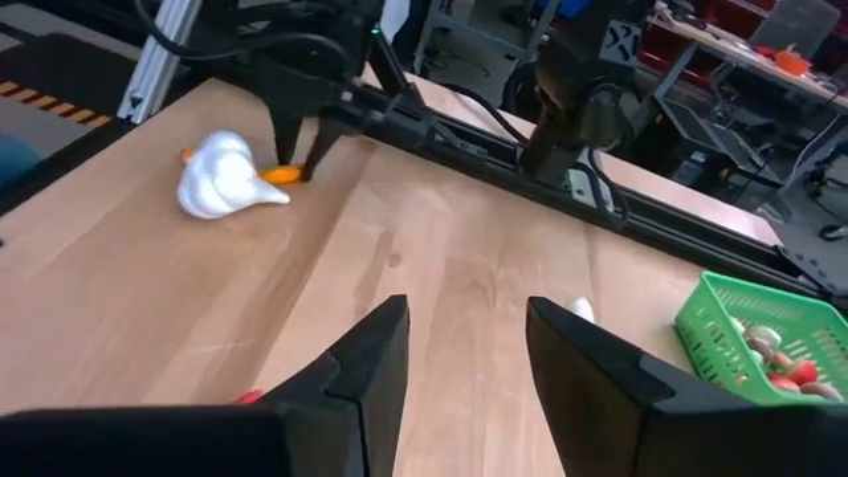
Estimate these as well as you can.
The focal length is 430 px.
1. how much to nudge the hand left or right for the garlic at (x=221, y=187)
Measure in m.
Something like 0.145 metres left.
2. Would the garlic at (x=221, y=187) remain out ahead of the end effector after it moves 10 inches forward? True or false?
false
